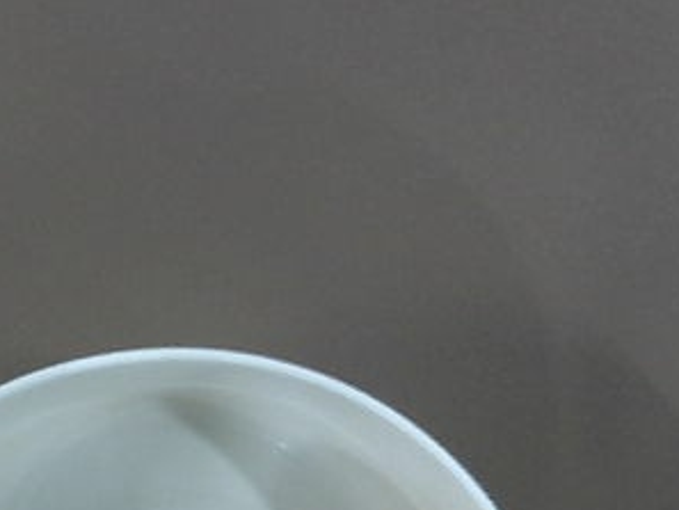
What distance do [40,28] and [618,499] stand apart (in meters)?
0.144

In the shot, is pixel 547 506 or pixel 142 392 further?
pixel 547 506

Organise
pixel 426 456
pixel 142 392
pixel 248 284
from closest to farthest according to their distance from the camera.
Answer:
pixel 426 456, pixel 142 392, pixel 248 284

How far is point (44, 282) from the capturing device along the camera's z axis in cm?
19.7

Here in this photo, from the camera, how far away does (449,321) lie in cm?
20.9

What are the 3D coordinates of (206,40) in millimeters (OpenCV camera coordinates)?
(-25, -40, 203)

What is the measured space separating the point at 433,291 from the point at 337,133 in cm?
3.5

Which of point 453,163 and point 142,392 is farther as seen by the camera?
point 453,163

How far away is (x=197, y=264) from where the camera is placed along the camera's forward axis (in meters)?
0.201

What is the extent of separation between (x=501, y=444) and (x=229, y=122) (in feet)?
0.269

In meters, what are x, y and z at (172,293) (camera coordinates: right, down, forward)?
(-0.032, 0.007, 0.200)

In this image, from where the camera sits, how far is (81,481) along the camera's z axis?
0.191m

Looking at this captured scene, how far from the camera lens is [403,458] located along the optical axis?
17.0 cm

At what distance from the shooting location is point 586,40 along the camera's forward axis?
0.706 feet

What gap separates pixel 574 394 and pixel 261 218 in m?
0.071

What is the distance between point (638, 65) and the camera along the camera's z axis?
21.7cm

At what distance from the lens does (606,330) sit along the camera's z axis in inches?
8.42

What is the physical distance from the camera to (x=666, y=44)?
21.8 cm

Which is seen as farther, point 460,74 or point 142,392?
point 460,74

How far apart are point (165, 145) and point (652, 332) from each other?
102mm

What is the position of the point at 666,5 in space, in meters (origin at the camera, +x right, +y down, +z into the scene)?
(0.063, -0.048, 0.218)

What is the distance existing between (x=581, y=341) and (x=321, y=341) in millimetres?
52

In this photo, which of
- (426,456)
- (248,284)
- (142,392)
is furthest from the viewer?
(248,284)
